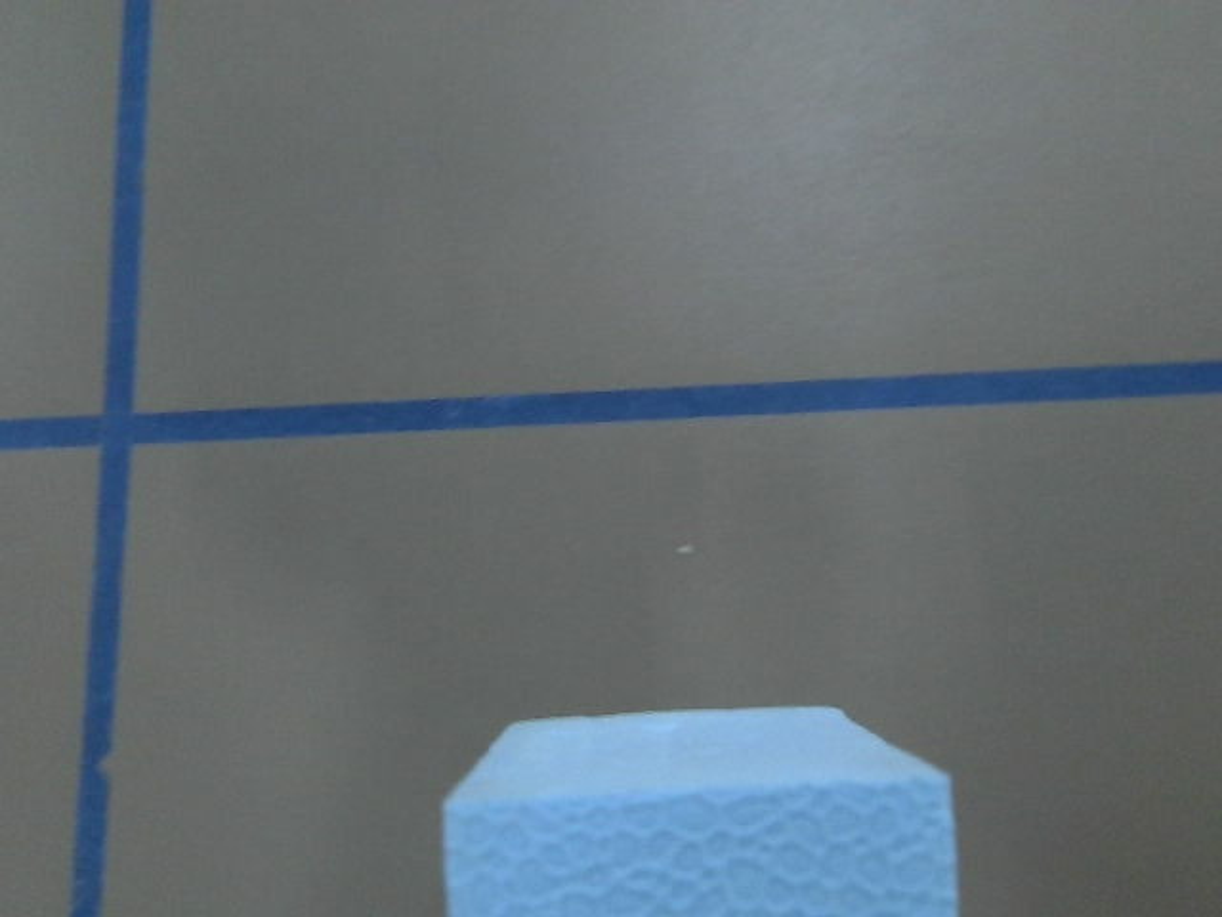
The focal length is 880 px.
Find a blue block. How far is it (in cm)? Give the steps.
Location: (537, 822)
Opposite edges: (445, 812), (951, 812)
Size in the image = 951 − 445 = 506 px
True size ≈ 6.2 cm
Depth = focal length × true size / size in the image = 880 × 6.2 / 506 = 10.8 cm
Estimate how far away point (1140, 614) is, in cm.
26.0
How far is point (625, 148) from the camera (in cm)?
28.7
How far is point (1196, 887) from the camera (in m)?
0.250
